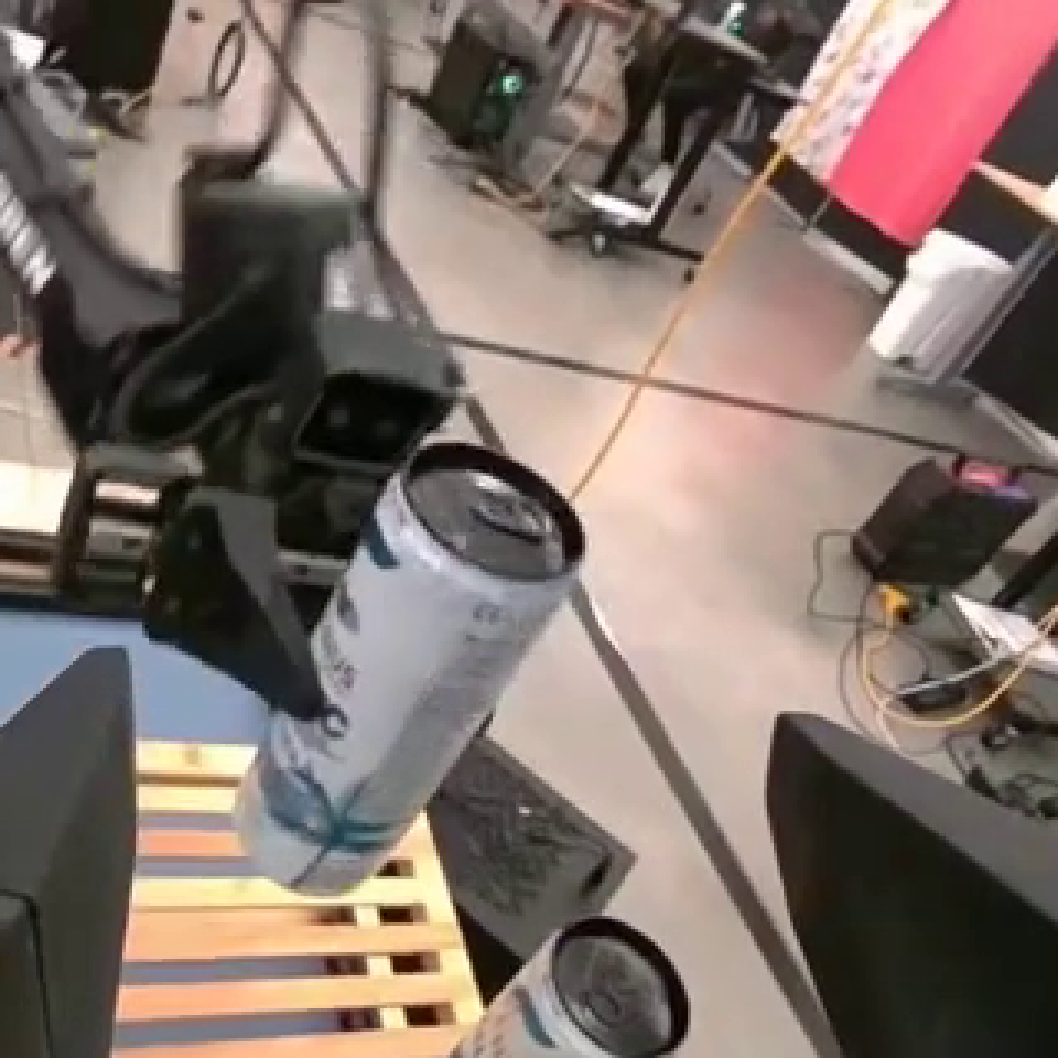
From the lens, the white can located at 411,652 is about 11.6 inches away.
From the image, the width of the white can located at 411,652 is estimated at 2.3 inches.
